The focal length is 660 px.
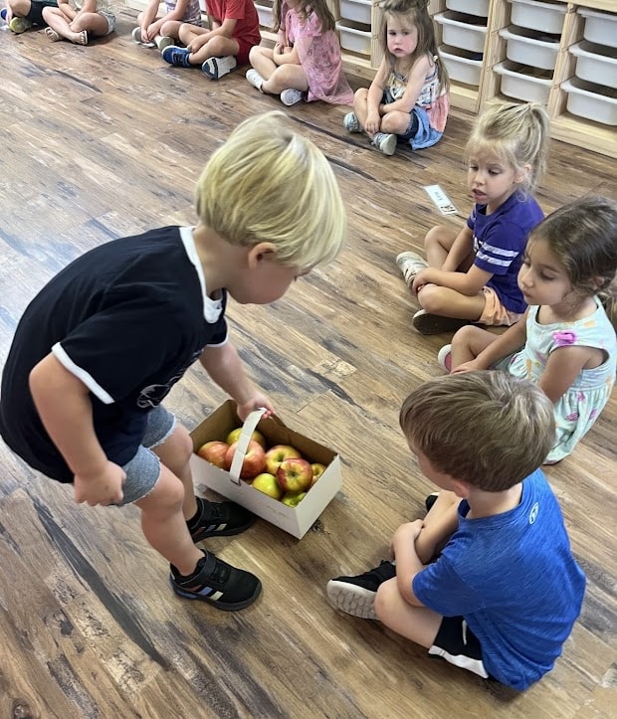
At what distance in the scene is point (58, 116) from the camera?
10.5 ft

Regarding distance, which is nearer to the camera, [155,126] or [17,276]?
[17,276]

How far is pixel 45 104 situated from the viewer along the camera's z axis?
3305mm

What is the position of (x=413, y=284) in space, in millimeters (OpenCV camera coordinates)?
(321, -228, 2021)

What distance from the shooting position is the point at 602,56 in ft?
8.10

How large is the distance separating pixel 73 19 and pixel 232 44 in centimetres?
121

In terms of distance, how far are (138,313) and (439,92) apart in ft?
7.59

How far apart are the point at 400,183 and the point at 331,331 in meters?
0.90

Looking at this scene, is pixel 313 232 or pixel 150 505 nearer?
pixel 313 232

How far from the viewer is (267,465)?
145 centimetres

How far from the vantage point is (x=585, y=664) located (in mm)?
1229

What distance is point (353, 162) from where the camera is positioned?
2.71m

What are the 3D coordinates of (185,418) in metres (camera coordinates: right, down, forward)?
(-0.32, 0.15, 1.74)

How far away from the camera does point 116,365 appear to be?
0.82m

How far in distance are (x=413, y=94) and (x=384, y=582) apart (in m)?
2.08

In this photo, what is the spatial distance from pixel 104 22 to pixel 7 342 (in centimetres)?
284

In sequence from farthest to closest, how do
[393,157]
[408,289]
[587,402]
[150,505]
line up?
1. [393,157]
2. [408,289]
3. [587,402]
4. [150,505]

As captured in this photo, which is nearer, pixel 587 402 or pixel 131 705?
pixel 131 705

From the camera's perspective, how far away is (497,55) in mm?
2754

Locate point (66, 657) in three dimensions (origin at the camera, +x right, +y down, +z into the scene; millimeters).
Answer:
(-472, 581, 1286)

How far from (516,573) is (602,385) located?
24.5 inches

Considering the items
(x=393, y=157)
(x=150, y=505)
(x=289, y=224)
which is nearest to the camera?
(x=289, y=224)

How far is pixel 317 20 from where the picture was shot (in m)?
3.04
